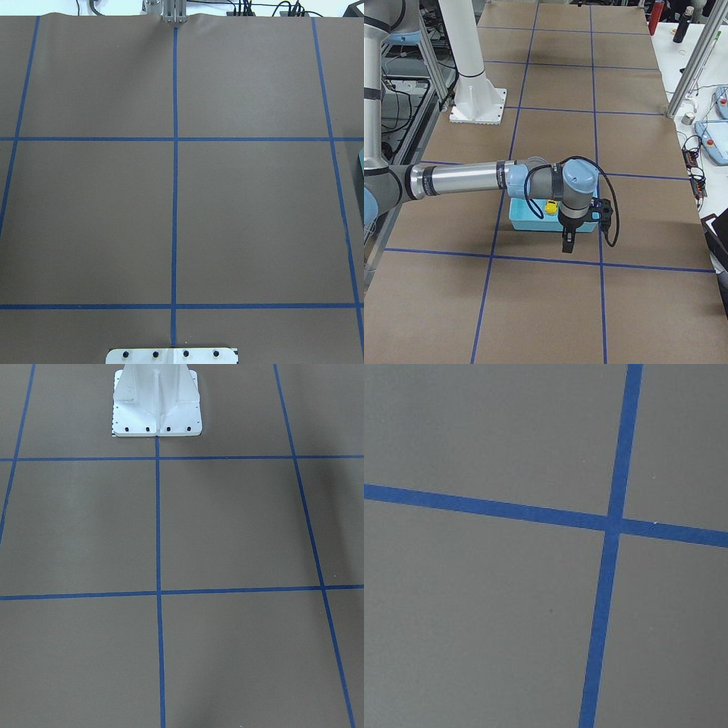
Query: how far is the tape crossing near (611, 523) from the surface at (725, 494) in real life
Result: 3.0 inches
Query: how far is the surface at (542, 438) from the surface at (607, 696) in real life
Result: 6.8 inches
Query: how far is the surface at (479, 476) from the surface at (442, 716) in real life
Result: 6.3 inches
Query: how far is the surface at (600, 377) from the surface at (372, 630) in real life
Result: 8.8 inches
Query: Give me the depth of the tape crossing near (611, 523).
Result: 12.4 inches
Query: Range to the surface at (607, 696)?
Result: 12.4 inches
